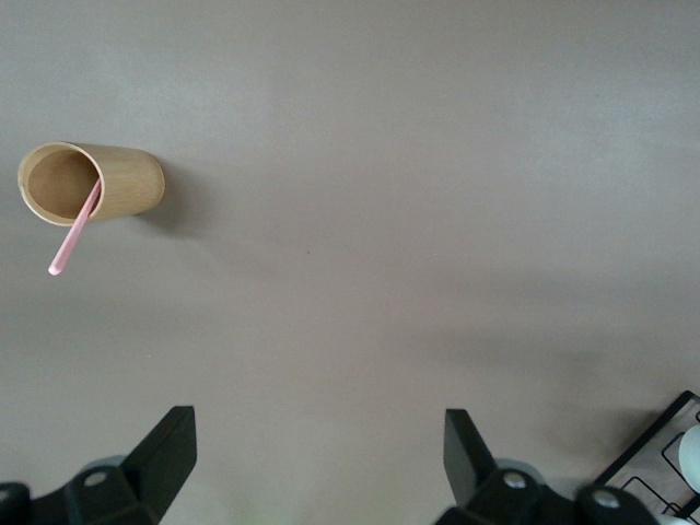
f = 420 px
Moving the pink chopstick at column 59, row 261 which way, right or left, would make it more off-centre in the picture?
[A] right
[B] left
B
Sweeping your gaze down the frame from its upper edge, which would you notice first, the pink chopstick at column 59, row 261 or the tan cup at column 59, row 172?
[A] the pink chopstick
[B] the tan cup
B
